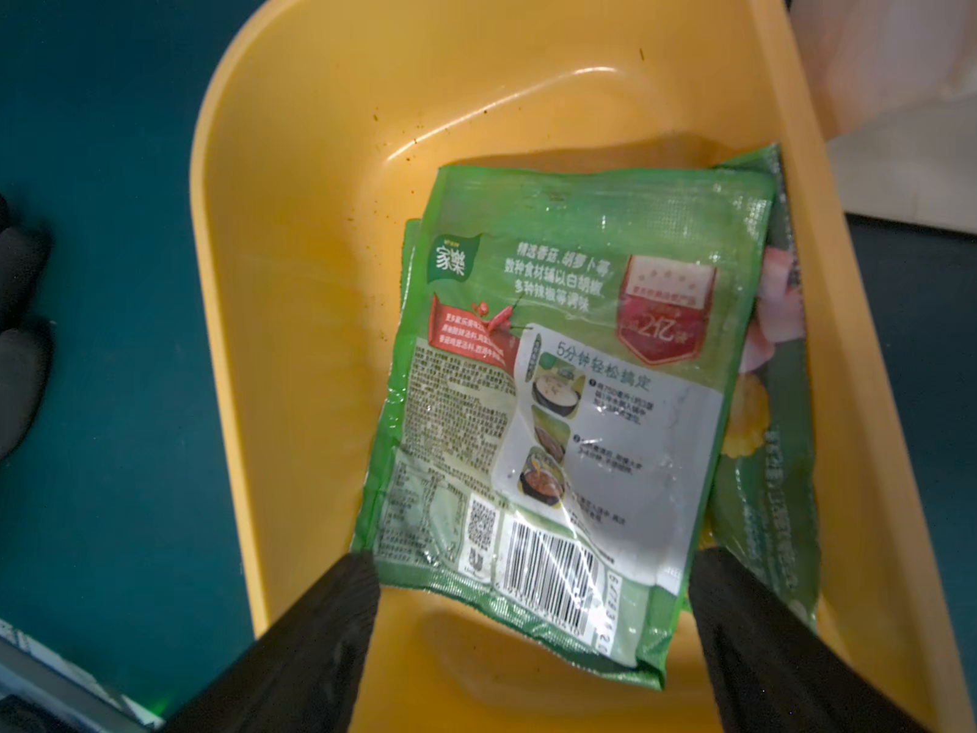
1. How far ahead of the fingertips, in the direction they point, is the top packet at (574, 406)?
About 41 mm, forward only.
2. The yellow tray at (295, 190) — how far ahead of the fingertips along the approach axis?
102 mm from the fingertips.
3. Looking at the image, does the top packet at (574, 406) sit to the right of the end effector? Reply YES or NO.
YES
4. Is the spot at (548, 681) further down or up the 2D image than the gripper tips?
The spot at (548, 681) is further down in the 2D image.
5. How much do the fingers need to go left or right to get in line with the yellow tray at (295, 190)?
Close to 89 mm to the left.
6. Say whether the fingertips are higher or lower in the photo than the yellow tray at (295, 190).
The fingertips are lower in the photo.
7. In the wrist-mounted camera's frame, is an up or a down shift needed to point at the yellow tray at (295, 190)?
It has to go up to point at the yellow tray at (295, 190).
